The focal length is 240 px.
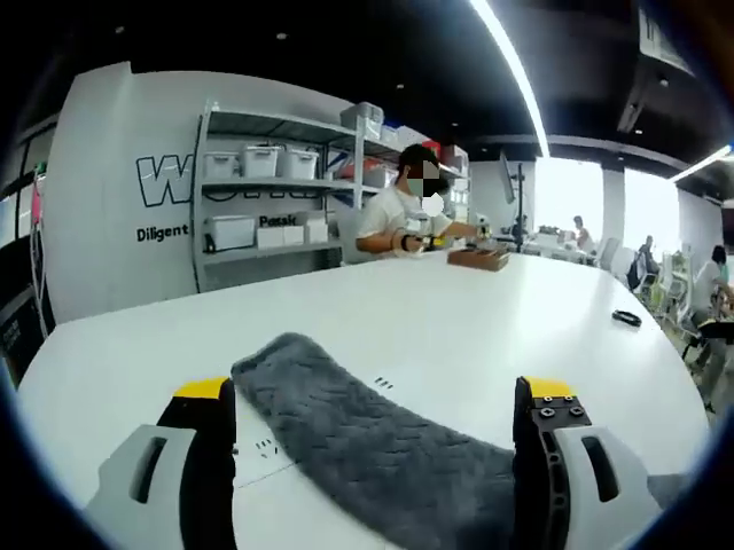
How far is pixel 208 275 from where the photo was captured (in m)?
1.87

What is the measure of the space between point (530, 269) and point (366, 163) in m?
2.62

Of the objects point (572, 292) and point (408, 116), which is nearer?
point (572, 292)

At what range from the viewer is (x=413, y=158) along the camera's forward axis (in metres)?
1.24

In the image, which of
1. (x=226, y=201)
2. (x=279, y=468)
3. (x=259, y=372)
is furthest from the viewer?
(x=226, y=201)

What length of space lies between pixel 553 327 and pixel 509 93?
3587 mm

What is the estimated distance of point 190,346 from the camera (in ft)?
1.08

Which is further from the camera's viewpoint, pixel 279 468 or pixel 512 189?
pixel 512 189

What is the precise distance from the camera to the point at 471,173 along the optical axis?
555.5 centimetres

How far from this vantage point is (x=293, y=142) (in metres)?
2.29

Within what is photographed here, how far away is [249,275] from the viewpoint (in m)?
2.21

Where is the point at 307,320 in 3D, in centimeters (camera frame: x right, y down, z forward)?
(-13.0, 9.4, 48.3)

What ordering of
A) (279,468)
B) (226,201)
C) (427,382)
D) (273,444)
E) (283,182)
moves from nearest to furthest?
(279,468)
(273,444)
(427,382)
(283,182)
(226,201)

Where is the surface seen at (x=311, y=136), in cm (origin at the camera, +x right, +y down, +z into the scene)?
(-63.5, -145.4, 222.3)

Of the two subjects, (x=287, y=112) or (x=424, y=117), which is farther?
(x=424, y=117)

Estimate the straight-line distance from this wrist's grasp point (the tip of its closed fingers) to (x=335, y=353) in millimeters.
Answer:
258

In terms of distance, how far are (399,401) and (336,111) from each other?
3.30 meters

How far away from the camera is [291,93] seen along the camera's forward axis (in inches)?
83.13

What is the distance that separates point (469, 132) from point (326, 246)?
3774 millimetres

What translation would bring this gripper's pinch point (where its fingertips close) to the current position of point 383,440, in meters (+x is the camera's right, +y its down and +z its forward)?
(0.013, 0.098, 0.056)

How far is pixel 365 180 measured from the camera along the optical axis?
294.5cm

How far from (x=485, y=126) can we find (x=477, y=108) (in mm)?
792

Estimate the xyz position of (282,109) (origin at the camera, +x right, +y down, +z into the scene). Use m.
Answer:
(-0.981, -1.825, 2.104)

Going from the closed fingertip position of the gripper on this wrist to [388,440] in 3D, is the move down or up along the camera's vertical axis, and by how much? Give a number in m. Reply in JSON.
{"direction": "down", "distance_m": 0.098}

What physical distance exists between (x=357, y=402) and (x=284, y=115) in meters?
2.15

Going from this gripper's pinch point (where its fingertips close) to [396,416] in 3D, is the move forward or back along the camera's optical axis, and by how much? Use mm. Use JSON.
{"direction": "forward", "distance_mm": 87}

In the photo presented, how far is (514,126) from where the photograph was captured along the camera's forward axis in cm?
332.1
